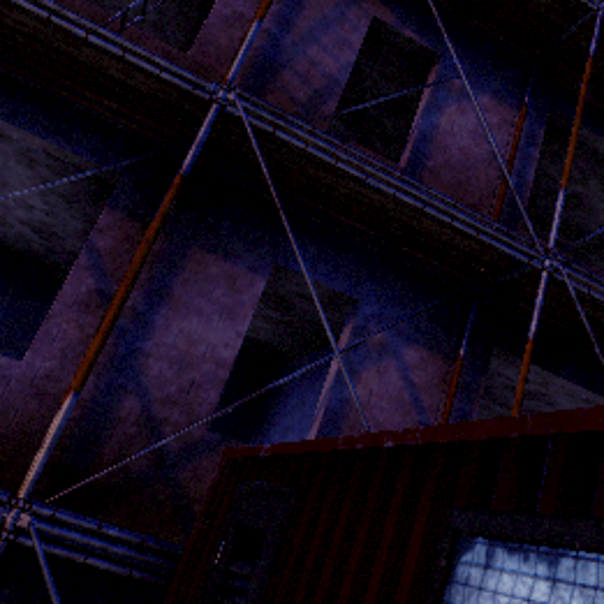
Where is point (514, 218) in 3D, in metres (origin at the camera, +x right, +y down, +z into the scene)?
(3.06, -1.21, 10.20)

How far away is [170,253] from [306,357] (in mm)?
7055

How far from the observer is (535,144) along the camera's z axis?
10597 mm

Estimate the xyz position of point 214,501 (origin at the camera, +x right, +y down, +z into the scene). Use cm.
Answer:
(-63, 148, 613)

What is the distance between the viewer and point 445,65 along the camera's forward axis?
10.3 m

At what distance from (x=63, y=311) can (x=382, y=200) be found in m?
3.54

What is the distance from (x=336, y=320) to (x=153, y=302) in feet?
15.3

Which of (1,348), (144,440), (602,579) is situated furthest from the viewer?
(1,348)

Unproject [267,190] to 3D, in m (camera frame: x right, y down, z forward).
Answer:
(-0.38, -1.40, 9.06)

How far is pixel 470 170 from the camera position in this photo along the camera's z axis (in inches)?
398

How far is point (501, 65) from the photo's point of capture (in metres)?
10.7

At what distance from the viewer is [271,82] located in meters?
9.37

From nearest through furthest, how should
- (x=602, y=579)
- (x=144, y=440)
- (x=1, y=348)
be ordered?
(x=602, y=579) → (x=144, y=440) → (x=1, y=348)

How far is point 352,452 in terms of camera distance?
3.86 meters

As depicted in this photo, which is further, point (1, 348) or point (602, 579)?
point (1, 348)

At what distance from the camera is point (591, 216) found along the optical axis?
46.7 ft

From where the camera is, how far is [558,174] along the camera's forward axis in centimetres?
1328

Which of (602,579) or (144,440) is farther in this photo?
(144,440)

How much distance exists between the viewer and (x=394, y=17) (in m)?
10.2

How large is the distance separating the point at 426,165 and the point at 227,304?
3378mm

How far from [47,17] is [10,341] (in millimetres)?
9856

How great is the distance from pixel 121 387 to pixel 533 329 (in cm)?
436
